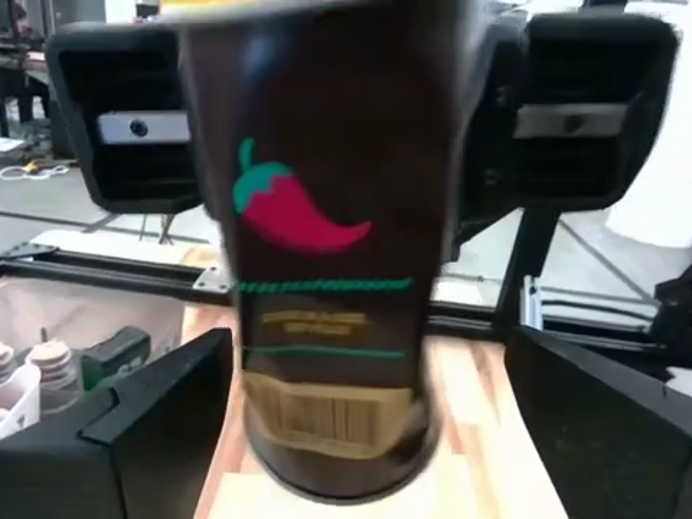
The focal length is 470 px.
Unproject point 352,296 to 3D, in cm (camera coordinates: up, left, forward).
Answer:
(-0.6, -0.1, 7.7)

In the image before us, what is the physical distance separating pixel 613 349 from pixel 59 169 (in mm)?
4756

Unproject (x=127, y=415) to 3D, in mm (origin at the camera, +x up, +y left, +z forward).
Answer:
(-22, 31, 64)

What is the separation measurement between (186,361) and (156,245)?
0.767 m

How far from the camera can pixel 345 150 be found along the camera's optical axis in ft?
0.218

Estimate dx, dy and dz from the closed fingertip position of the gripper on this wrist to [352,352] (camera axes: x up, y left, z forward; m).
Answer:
(0.004, 0.005, -0.027)

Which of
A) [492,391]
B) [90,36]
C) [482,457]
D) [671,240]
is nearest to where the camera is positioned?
[90,36]

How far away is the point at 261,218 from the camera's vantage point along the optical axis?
72mm

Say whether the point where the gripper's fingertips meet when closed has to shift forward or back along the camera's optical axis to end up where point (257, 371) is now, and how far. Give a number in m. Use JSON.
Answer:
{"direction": "back", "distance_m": 0.024}

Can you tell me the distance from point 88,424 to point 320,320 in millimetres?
38

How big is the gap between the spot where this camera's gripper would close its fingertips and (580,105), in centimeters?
10.0

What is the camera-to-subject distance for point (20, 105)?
14.944 feet

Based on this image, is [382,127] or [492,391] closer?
[382,127]

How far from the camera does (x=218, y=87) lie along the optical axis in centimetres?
6.3

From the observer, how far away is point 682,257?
3.929m

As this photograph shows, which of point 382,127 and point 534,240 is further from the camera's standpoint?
point 534,240

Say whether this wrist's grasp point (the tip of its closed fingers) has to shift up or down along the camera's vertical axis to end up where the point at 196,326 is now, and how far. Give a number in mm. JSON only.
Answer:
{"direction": "down", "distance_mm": 67}

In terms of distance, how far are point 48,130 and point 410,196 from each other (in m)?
5.727

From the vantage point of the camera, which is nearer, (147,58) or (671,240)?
(147,58)

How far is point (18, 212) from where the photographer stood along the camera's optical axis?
124.89 inches

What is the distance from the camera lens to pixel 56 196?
356.9cm

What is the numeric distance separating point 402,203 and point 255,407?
0.051m

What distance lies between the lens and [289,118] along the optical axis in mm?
64

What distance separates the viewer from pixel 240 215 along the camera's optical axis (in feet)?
0.235

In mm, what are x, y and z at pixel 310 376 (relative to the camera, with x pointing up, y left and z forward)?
(-22, 7, 85)

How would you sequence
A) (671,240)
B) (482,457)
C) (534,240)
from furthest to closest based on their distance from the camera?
(671,240)
(534,240)
(482,457)
